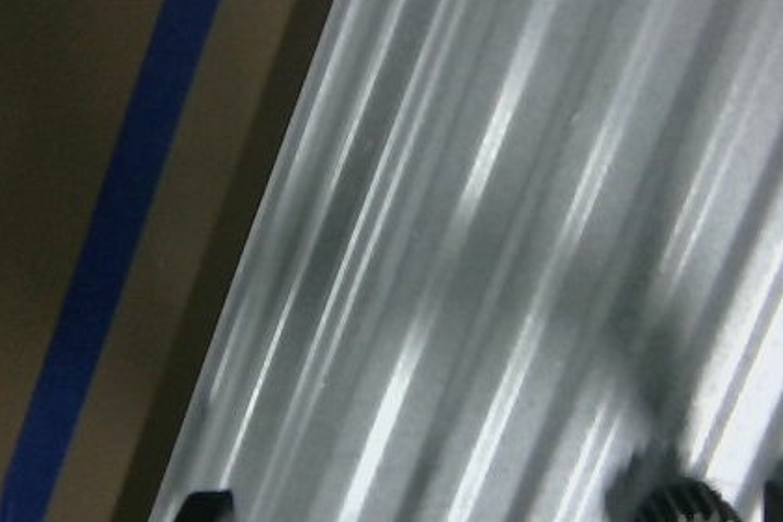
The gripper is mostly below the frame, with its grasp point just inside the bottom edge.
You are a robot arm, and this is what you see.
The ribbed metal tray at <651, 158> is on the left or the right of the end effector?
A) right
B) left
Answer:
A
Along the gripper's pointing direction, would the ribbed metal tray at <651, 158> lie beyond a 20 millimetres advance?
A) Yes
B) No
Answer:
B
